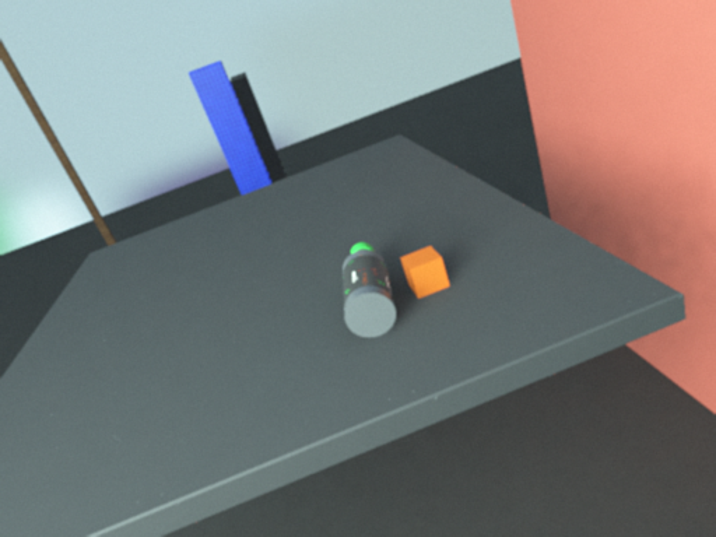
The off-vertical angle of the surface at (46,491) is 90°.
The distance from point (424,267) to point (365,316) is 9.0 cm.
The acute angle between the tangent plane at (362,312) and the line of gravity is 0°.
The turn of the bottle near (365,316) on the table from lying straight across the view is 87°.
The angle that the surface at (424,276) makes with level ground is 90°.
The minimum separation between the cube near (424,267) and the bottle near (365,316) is 2.0 cm.
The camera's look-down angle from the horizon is 25°.
